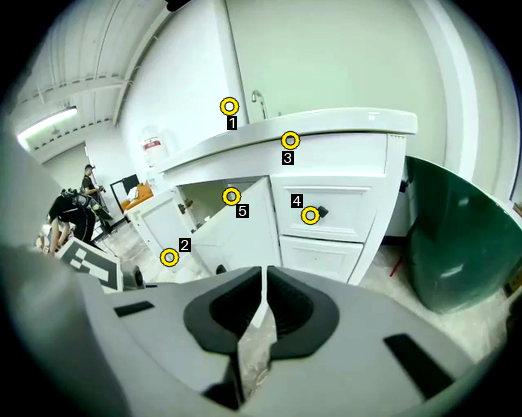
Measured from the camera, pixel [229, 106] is 708mm away.
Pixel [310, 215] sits 358mm from the camera.
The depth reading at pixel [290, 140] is 276mm.
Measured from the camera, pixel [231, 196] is 1098mm away.
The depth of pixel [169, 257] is 585mm.
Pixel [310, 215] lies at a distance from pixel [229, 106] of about 900mm.
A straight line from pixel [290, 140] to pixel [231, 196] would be 899mm long.
